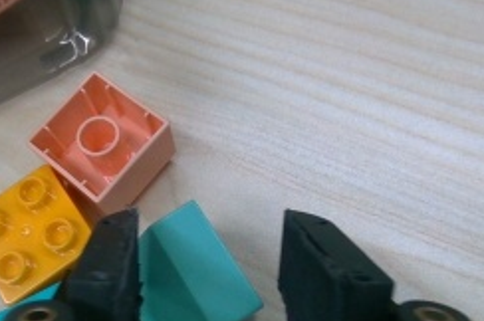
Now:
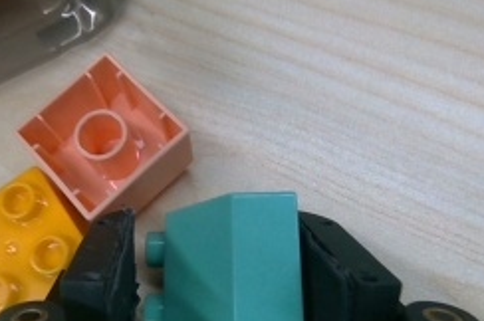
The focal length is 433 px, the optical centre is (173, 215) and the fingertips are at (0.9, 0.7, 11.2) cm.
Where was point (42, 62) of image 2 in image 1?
[44, 81]
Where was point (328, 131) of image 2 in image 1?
[283, 132]
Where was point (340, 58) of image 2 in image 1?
[293, 72]
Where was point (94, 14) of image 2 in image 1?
[87, 41]
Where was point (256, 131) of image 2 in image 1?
[224, 133]
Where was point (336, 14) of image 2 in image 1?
[289, 37]
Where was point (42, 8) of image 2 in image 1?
[44, 37]
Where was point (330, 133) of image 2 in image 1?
[285, 133]
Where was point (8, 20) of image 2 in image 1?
[16, 46]
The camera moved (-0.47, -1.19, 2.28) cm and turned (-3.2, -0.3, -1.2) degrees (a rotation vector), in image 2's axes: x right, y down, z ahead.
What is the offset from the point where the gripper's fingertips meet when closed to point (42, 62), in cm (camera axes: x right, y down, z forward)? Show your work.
Match in image 1: (44, 81)
Lens distortion: small
Without the rotation = (44, 81) rotated by (3.2, 0.3, 1.2) degrees = (47, 52)
Disparity in y = 52 - 62 = -10 px
Pixels from centre = 52 - 215 = -163 px
Depth = (focal length × move down - pixels from centre × move ahead) / disparity = (433 × (-1.19) - (-163) × 2.28) / (-10) = (-515.27 - (-371.64)) / (-10) = -143.63 / (-10) = 14.4 cm
Right of the camera = (x - centre x) × depth / focal length = (42 - 173) × 14.4 / 433 = -4.4 cm
Down from the camera = (y - centre y) × depth / focal length = (62 - 215) × 14.4 / 433 = -5.1 cm
Offset = (right, down, depth) - fingertips = (-4.4, -5.1, 14.4) - (0.9, 0.7, 11.2) = (-5.3, -5.8, 3.2) cm
Between the fingers? no
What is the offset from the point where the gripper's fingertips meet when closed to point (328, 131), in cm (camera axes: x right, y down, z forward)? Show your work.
Match in image 1: (283, 132)
Lens distortion: small
Without the rotation = (283, 132) rotated by (3.2, 0.3, 1.2) degrees = (289, 109)
Disparity in x = 289 - 328 = -39 px
Pixels from centre = 289 - 173 = 116 px
Depth = (focal length × move right - pixels from centre × move ahead) / disparity = (433 × (-0.47) - 116 × 2.28) / (-39) = (-203.51 - 264.48) / (-39) = -467.99 / (-39) = 12.0 cm
Right of the camera = (x - centre x) × depth / focal length = (328 - 173) × 12.0 / 433 = 4.3 cm
Down from the camera = (y - centre y) × depth / focal length = (131 - 215) × 12.0 / 433 = -2.3 cm
Offset = (right, down, depth) - fingertips = (4.3, -2.3, 12.0) - (0.9, 0.7, 11.2) = (3.4, -3.0, 0.8) cm
Between the fingers? no
